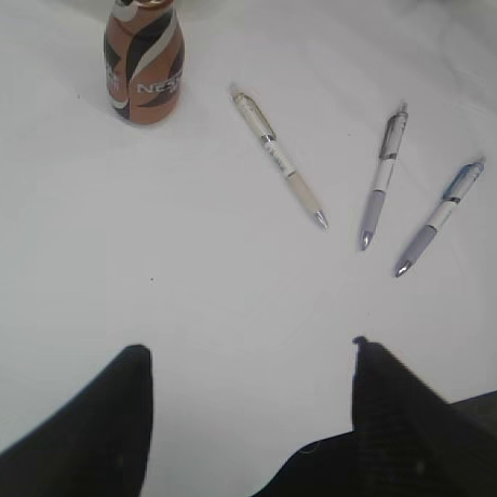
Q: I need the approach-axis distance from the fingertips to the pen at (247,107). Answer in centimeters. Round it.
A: 37 cm.
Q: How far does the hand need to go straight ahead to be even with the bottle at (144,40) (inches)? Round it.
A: 10 in.
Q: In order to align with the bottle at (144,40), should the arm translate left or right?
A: Left.
